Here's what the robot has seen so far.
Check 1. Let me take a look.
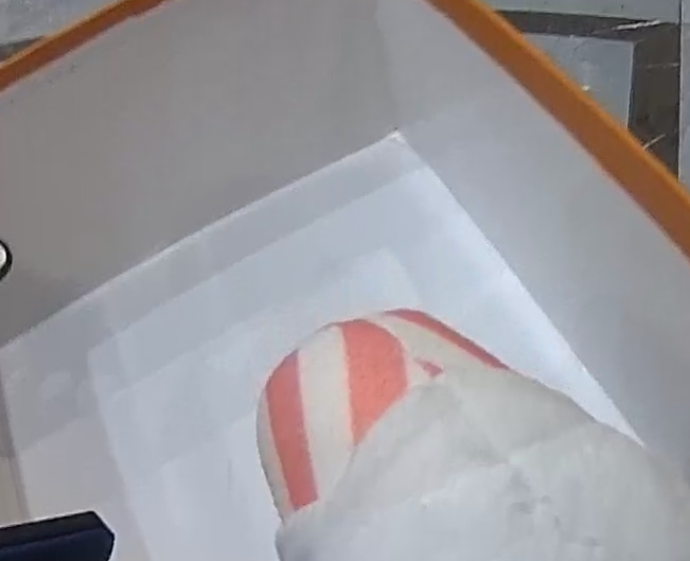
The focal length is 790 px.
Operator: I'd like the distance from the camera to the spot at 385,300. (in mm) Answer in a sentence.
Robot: The camera is separated from the spot at 385,300 by 293mm.
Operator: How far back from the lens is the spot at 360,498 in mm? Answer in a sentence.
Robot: Along the camera's viewing axis, the spot at 360,498 is 105mm out.
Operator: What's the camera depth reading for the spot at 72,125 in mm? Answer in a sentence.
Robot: Seen from the camera, the spot at 72,125 lies at a depth of 272mm.
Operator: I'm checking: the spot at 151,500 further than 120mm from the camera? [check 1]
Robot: yes
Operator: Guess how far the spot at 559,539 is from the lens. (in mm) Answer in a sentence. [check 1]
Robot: The z-distance from the camera to the spot at 559,539 is 92mm.
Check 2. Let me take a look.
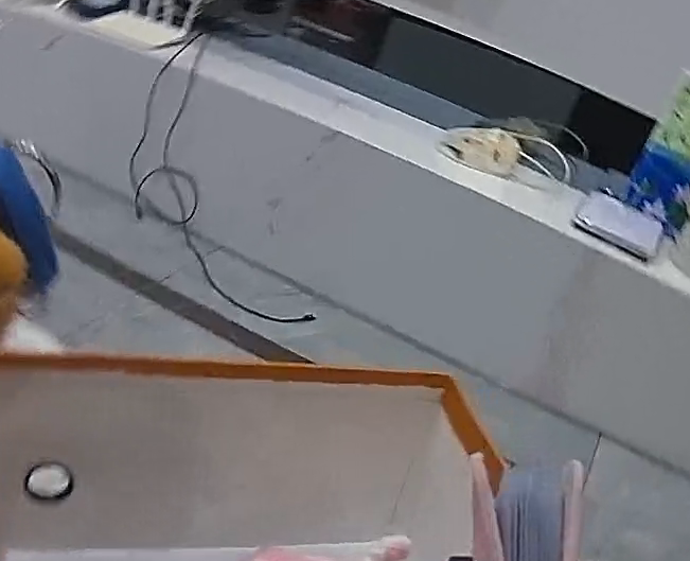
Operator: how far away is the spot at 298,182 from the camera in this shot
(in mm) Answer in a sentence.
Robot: From the viewpoint of this photo, the spot at 298,182 is 1418mm away.
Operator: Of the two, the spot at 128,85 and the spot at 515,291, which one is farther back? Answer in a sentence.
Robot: Between the spot at 128,85 and the spot at 515,291, the more distant from the lens is the spot at 128,85.
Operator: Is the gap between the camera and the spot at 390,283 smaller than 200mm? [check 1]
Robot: no
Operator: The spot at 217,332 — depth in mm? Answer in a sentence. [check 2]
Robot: Along the camera's viewing axis, the spot at 217,332 is 1289mm out.
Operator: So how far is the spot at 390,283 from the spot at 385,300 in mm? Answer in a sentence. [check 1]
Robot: The distance from the spot at 390,283 to the spot at 385,300 is 8mm.
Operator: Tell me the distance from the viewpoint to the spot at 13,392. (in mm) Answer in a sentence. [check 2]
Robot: Looking through the camera, the spot at 13,392 is about 299mm away.
